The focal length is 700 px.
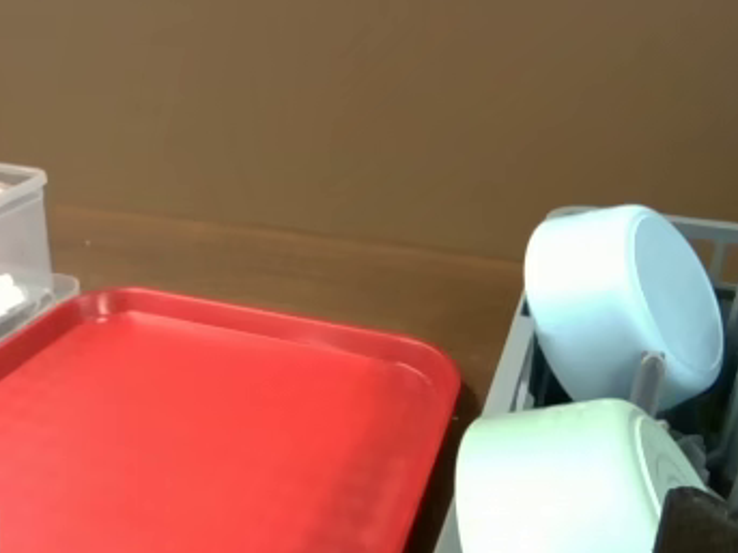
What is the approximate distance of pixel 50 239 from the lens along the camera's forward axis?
655 mm

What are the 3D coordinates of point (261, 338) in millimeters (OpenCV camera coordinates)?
(-77, 44, 495)

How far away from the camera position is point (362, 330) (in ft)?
1.58

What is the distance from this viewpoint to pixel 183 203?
707 mm

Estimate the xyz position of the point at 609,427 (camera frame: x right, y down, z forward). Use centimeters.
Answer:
(6.9, 4.3, 20.6)

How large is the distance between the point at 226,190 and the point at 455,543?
529mm

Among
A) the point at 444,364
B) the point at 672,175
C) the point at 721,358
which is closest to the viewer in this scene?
the point at 721,358

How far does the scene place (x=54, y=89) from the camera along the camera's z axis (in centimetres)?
69.0

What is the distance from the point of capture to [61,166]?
72.8 cm

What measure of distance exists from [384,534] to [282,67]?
42.5 centimetres

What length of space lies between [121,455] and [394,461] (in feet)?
0.50

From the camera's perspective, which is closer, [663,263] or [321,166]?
[663,263]

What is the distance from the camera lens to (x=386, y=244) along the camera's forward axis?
0.66 metres

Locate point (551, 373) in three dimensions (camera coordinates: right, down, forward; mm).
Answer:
(89, 48, 352)

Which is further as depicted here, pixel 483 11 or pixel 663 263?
pixel 483 11

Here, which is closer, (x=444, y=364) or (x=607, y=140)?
(x=444, y=364)

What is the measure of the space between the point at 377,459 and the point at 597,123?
0.34 meters

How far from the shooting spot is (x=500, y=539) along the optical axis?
19.0cm

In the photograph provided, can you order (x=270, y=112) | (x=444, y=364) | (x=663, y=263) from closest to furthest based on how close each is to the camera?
(x=663, y=263) → (x=444, y=364) → (x=270, y=112)

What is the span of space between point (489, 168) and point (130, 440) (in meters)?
0.37

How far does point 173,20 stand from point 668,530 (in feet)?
2.07

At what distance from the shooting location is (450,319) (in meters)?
0.54

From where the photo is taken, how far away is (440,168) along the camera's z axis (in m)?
0.62
